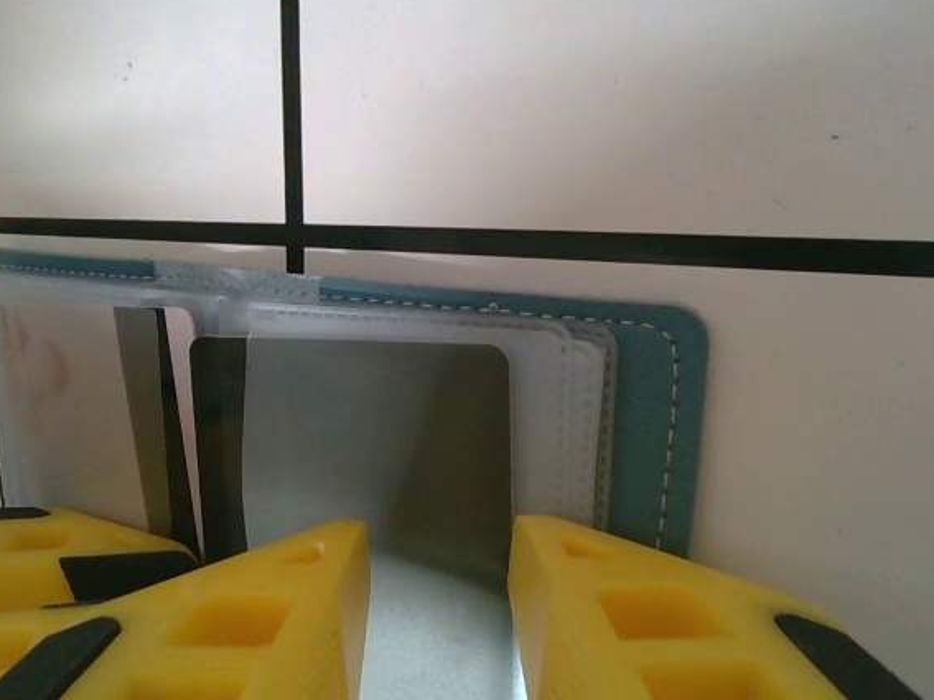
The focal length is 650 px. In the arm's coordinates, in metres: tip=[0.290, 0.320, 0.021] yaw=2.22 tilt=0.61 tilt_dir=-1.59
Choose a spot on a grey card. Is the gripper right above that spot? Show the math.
Grey card: at (387, 435)
Going straight down, the gripper lands at: (460, 537)
Gap right in the picture ≈ -0.011 m
Gap up in the picture ≈ 0.015 m
Picture right, in the arm's axes = (cos(yaw), sin(yaw)) = (cos(2.22), sin(2.22)) = (-0.605, 0.797)
Picture up, in the arm's axes = (-sin(yaw), cos(yaw)) = (-0.797, -0.605)
Move = gap right · picture right + gap up · picture up = -0.011 · (-0.605, 0.797) + 0.015 · (-0.797, -0.605) = (-0.005, -0.018) m
Goal = tip + move = (0.290, 0.320) + (-0.005, -0.018) = (0.285, 0.302) m
Distance to move = √((-0.005)² + (-0.018)²) = 0.019 m
Lined up (within 0.02 m)? 0.019 < 0.02, so yes
